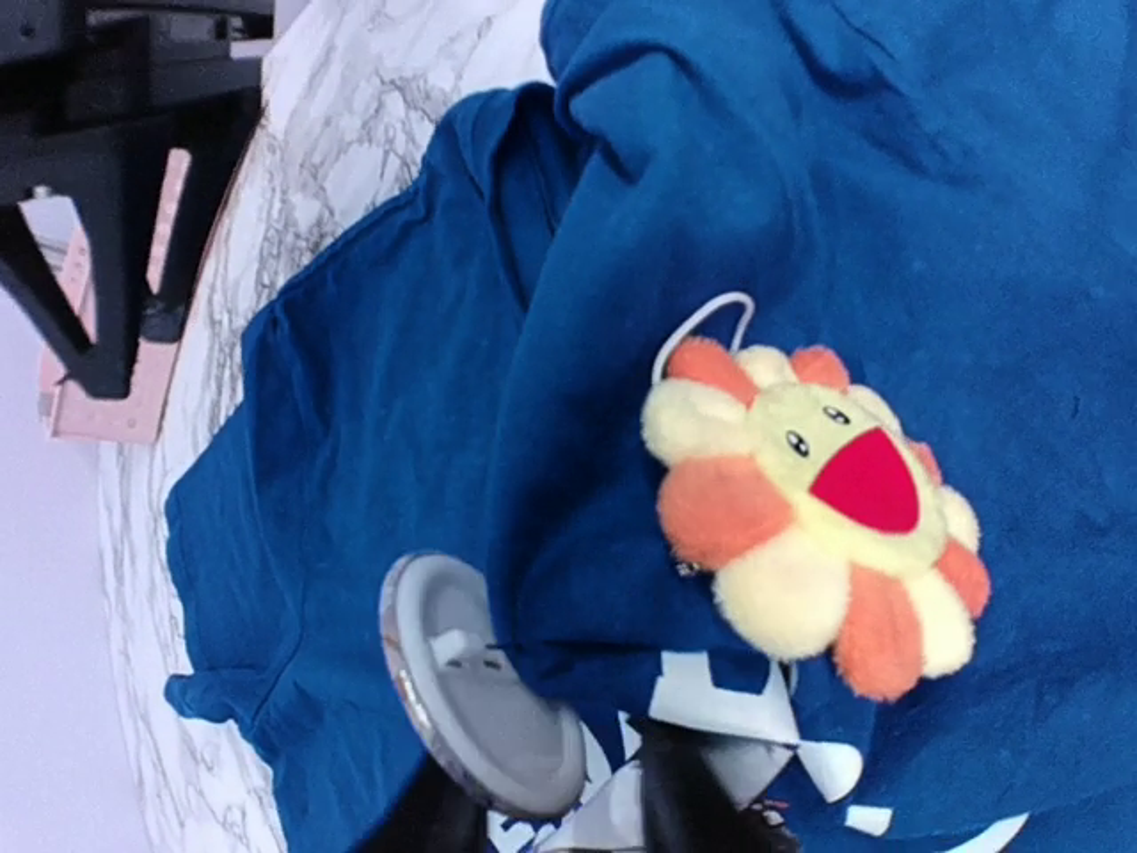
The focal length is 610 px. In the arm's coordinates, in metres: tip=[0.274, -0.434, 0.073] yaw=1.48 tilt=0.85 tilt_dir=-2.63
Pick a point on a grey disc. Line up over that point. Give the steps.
Grey disc: pixel (478, 685)
Going straight down, the gripper lands at: (675, 682)
Error right in the image ≈ 0.001 m
Error up in the image ≈ 0.012 m
Image right, in the arm's axes = (cos(yaw), sin(yaw)) = (cos(1.48), sin(1.48)) = (0.091, 0.996)
Image up, in the arm's axes = (-sin(yaw), cos(yaw)) = (-0.996, 0.091)
Move = error right · image right + error up · image up = 0.001 · (0.091, 0.996) + 0.012 · (-0.996, 0.091) = (-0.012, 0.002) m
Goal = tip + move = (0.274, -0.434) + (-0.012, 0.002) = (0.262, -0.432) m
Distance to move = √((-0.012)² + 0.002²) = 0.012 m
Lined up already (within 0.02 m)? 0.012 < 0.02, so yes
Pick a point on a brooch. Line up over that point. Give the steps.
Brooch: pixel (809, 516)
Going straight down, the gripper lands at: (675, 682)
Error right in the image ≈ 0.041 m
Error up in the image ≈ 0.035 m
Image right, in the arm's axes = (cos(yaw), sin(yaw)) = (cos(1.48), sin(1.48)) = (0.091, 0.996)
Image up, in the arm's axes = (-sin(yaw), cos(yaw)) = (-0.996, 0.091)
Move = error right · image right + error up · image up = 0.041 · (0.091, 0.996) + 0.035 · (-0.996, 0.091) = (-0.031, 0.044) m
Goal = tip + move = (0.274, -0.434) + (-0.031, 0.044) = (0.243, -0.390) m
Distance to move = √((-0.031)² + 0.044²) = 0.054 m
Lined up already (within 0.02 m)? 0.054 ≥ 0.02, so no
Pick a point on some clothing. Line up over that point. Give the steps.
Clothing: pixel (889, 178)
Going straight down, the gripper lands at: (675, 682)
Error right in the image ≈ 0.063 m
Error up in the image ≈ 0.111 m
Image right, in the arm's axes = (cos(yaw), sin(yaw)) = (cos(1.48), sin(1.48)) = (0.091, 0.996)
Image up, in the arm's axes = (-sin(yaw), cos(yaw)) = (-0.996, 0.091)
Move = error right · image right + error up · image up = 0.063 · (0.091, 0.996) + 0.111 · (-0.996, 0.091) = (-0.105, 0.073) m
Goal = tip + move = (0.274, -0.434) + (-0.105, 0.073) = (0.169, -0.361) m
Distance to move = √((-0.105)² + 0.073²) = 0.128 m
Lined up already (within 0.02 m)? 0.128 ≥ 0.02, so no
